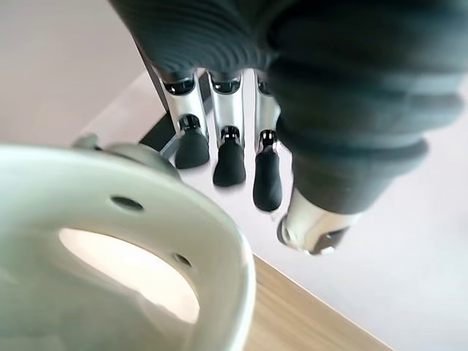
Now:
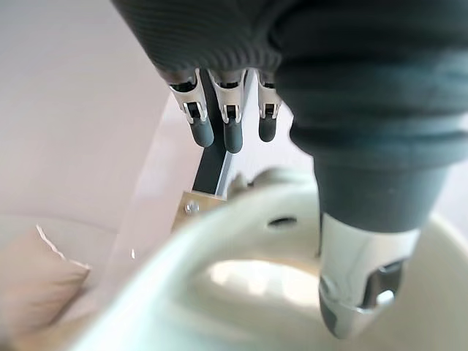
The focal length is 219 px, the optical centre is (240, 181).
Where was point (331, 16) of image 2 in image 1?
on the gripper
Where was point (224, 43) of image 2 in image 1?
on the gripper
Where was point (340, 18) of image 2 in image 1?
on the gripper
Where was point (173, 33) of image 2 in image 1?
on the gripper
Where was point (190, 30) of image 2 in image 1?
on the gripper
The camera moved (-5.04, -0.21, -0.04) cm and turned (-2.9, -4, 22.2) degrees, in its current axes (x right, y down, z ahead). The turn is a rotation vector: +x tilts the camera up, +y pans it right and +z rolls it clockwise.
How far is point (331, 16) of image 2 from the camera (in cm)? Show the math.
Match in image 1: it moves with the camera, so can't triangulate
Estimated depth: about 4.4 cm
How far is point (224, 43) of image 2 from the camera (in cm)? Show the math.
Match in image 1: it moves with the camera, so can't triangulate
Estimated depth: about 6.4 cm
